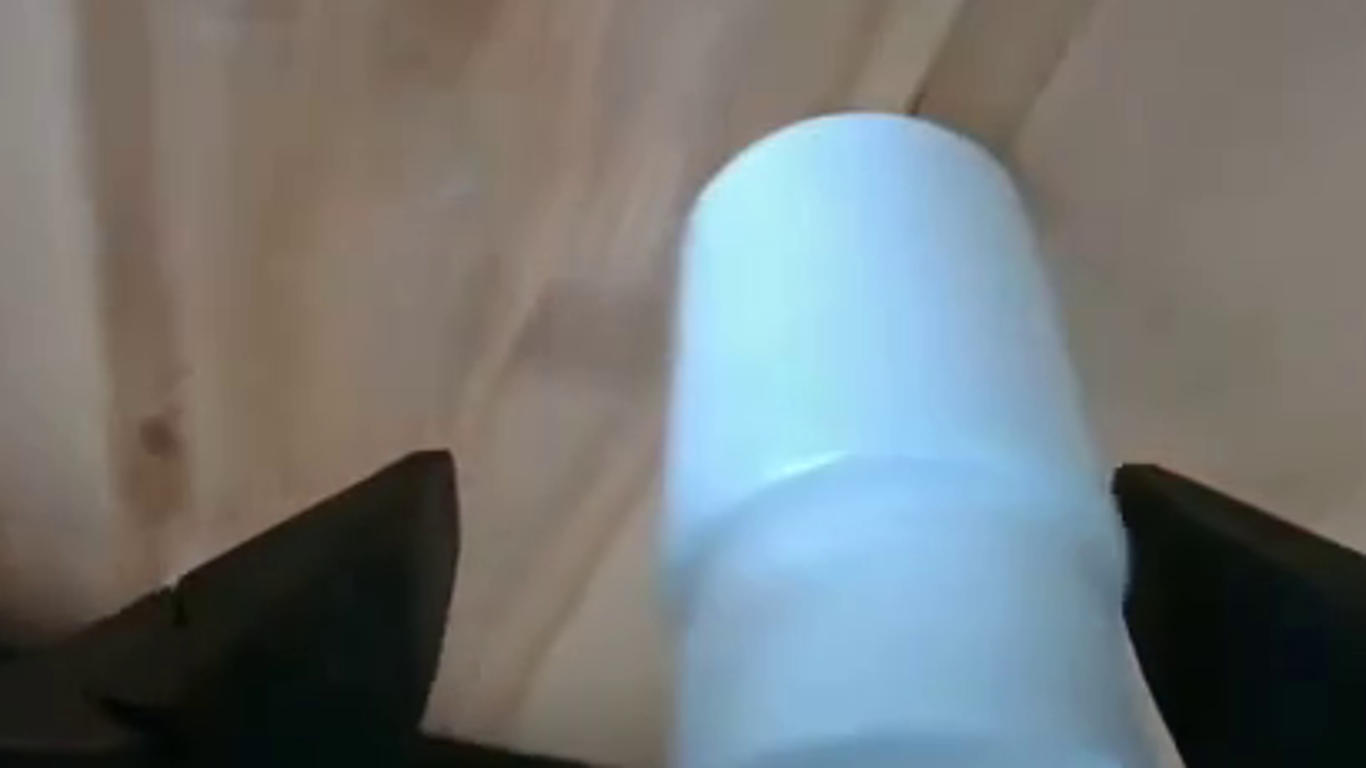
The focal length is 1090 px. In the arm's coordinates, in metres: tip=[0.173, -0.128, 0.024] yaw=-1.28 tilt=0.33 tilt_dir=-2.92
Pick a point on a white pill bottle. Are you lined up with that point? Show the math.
White pill bottle: at (870, 392)
Spot straight below the gripper: (788, 287)
Offset right in the image ≈ 0.004 m
Offset up in the image ≈ 0.025 m, ignoring height (the point only appears below the landing spot because of the viewpoint)
Image right, in the arm's axes = (cos(yaw), sin(yaw)) = (cos(-1.28), sin(-1.28)) = (0.287, -0.958)
Image up, in the arm's axes = (-sin(yaw), cos(yaw)) = (0.958, 0.287)
Move = offset right × image right + offset up × image up = 0.004 × (0.287, -0.958) + 0.025 × (0.958, 0.287) = (0.025, 0.003) m
New position = tip + move = (0.173, -0.128) + (0.025, 0.003) = (0.198, -0.125) m
Length of the move = √(0.025² + 0.003²) = 0.025 m
Lined up (within 0.02 m)? 0.025 ≥ 0.02, so no
